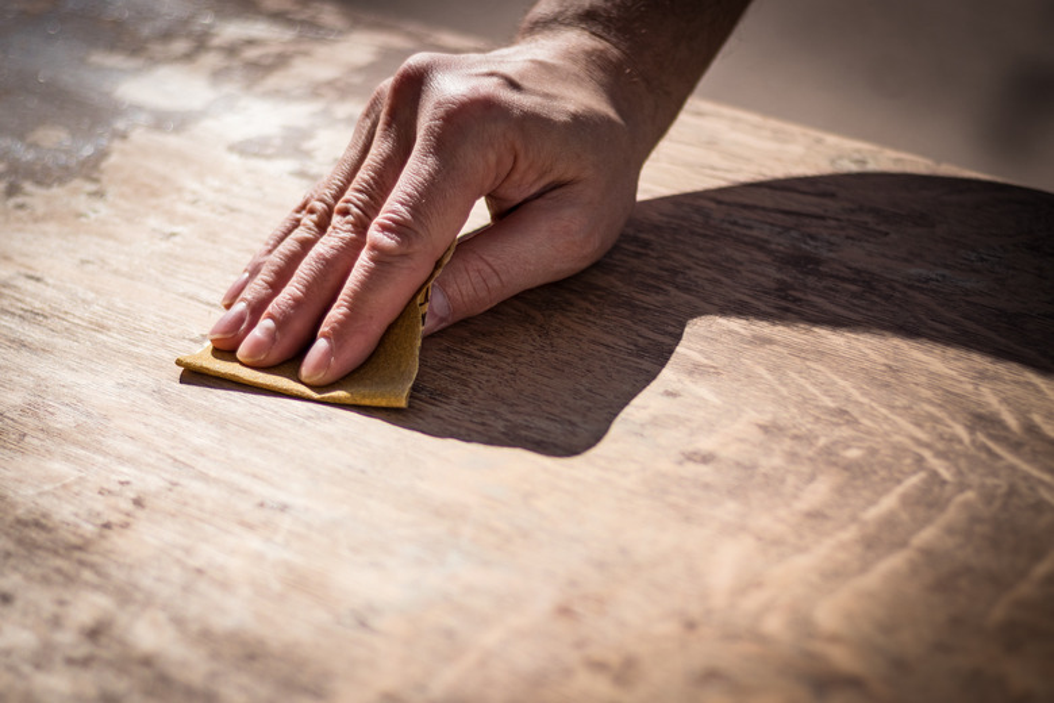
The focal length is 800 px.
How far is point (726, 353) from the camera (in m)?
0.267
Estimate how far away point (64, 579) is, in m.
0.192
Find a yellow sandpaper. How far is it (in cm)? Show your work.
Position in the image: (354, 385)
Edge pixels: (179, 364), (419, 350)
Apparent size = √((419 − 179)² + (364 − 350)²) = 240 px
Physical size ≈ 7.6 cm
Distance = focal length × physical size ÷ apparent size = 800 × 7.6 ÷ 240 = 25.3 cm
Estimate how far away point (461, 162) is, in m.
0.266
